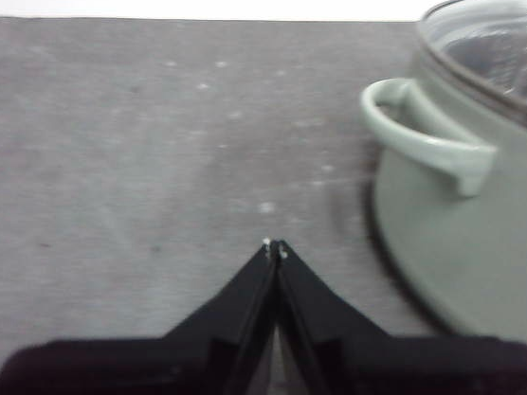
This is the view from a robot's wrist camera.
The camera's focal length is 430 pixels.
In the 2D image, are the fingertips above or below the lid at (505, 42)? Below.
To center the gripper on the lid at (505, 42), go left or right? right
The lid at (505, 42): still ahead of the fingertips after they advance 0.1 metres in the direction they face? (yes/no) Yes.
